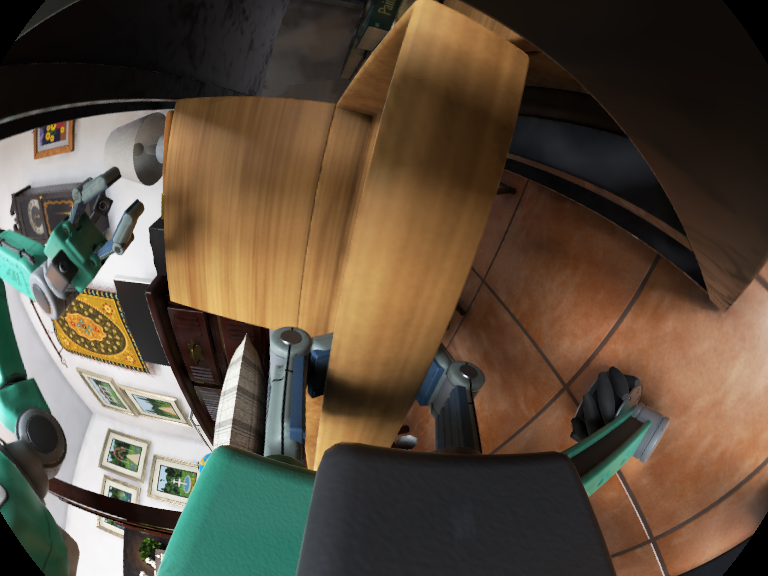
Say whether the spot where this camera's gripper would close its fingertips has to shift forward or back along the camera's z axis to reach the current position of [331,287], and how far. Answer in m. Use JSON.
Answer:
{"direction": "forward", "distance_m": 0.139}

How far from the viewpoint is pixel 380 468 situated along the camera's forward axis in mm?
20

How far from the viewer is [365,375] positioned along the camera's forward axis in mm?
88

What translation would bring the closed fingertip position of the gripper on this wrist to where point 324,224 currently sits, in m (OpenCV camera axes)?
(-0.055, -0.080, 0.108)

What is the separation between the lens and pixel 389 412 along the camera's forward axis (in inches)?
4.07

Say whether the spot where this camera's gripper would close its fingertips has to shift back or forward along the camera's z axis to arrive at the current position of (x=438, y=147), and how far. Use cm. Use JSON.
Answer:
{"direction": "back", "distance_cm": 6.6}

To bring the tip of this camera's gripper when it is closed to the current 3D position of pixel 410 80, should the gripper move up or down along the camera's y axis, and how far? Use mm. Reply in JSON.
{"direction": "up", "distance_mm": 71}

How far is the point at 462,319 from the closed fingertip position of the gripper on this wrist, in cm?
58.4

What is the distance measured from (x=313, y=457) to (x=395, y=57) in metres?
0.230

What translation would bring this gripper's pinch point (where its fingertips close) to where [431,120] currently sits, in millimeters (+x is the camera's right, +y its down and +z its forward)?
(10, -63, -70)

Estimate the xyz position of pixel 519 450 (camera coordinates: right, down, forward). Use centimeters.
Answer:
(26.5, 31.8, 41.1)

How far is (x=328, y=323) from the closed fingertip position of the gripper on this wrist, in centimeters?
17.0

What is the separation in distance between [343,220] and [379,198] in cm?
18.2

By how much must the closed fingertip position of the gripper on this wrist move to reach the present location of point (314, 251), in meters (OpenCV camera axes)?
(-0.066, -0.057, 0.117)

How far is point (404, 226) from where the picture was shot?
2.64 inches

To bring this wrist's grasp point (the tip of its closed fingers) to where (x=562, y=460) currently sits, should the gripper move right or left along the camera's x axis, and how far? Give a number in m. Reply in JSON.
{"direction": "right", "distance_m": 0.020}

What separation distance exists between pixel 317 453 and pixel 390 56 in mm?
174

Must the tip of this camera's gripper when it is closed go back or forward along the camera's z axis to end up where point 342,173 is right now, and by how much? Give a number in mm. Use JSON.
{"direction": "forward", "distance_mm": 90}

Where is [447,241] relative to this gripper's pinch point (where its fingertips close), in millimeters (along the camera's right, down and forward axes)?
(16, -36, -53)

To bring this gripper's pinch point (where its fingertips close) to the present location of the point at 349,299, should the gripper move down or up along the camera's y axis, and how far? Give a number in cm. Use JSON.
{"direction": "up", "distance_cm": 1.9}
